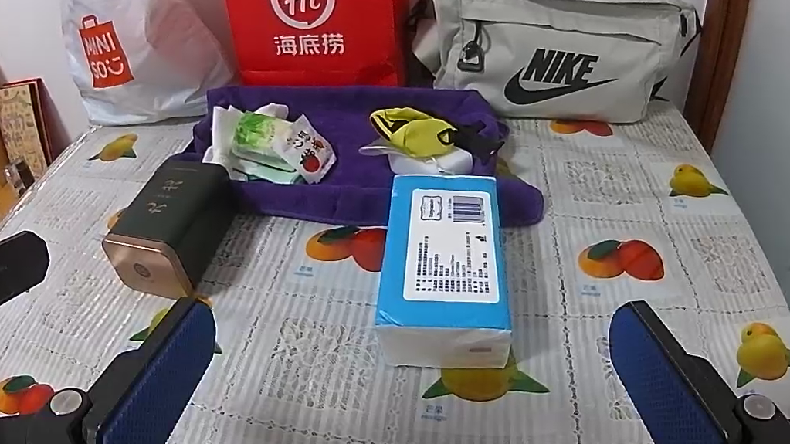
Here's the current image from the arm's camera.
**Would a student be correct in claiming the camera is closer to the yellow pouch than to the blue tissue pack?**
No

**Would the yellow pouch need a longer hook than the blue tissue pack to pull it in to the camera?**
Yes

